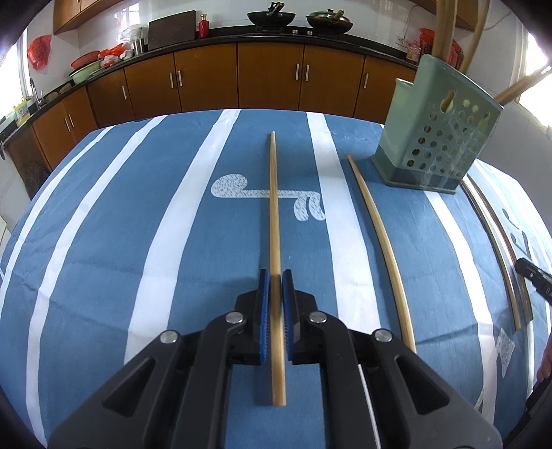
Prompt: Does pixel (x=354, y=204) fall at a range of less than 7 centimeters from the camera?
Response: No.

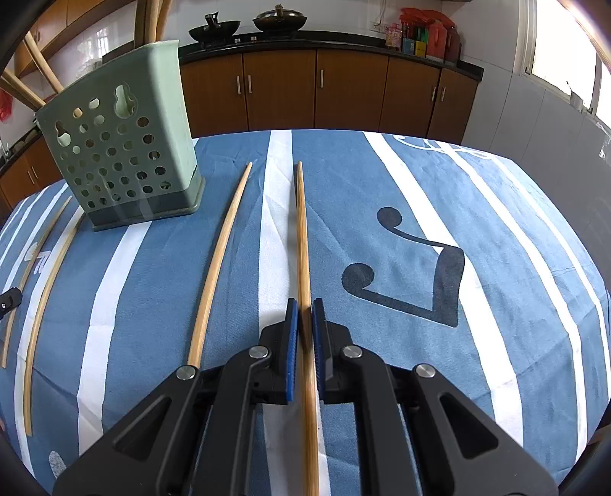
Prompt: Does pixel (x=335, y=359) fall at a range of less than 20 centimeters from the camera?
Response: Yes.

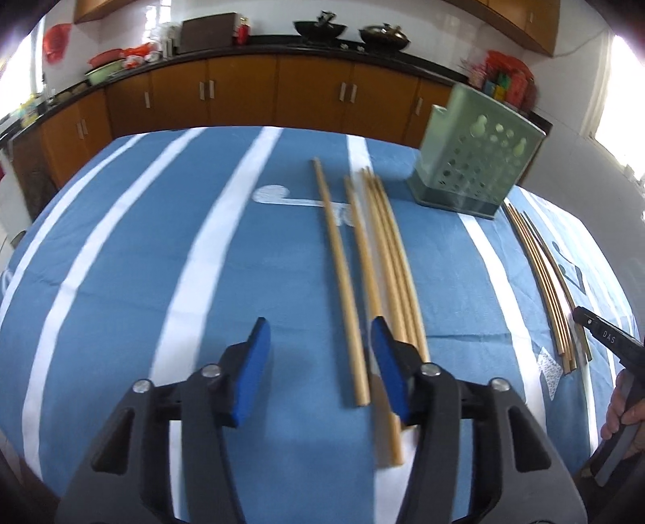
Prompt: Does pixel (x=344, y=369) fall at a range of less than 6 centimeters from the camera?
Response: No.

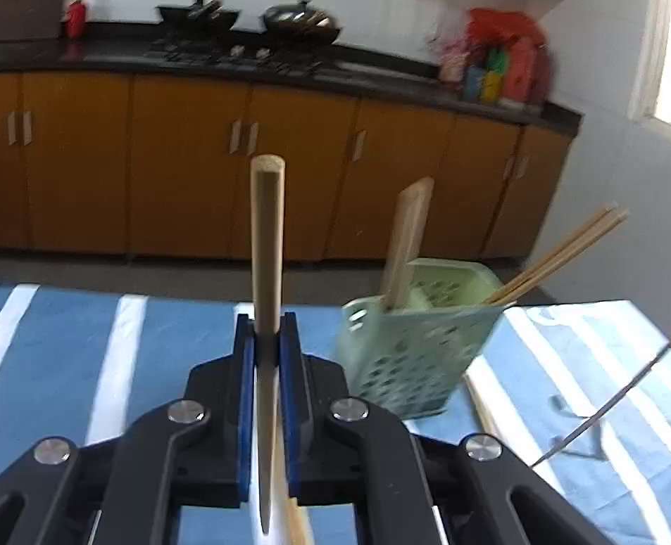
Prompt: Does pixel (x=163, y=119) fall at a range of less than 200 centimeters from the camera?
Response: Yes.

